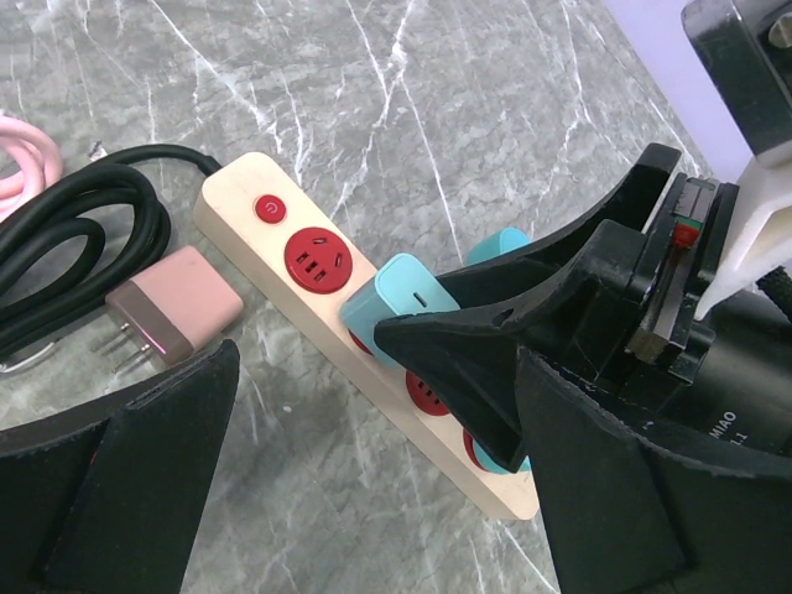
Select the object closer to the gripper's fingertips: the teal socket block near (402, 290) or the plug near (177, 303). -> teal socket block
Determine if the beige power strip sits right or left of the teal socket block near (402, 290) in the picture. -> left
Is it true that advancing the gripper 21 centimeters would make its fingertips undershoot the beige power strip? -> no
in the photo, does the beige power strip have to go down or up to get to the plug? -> down
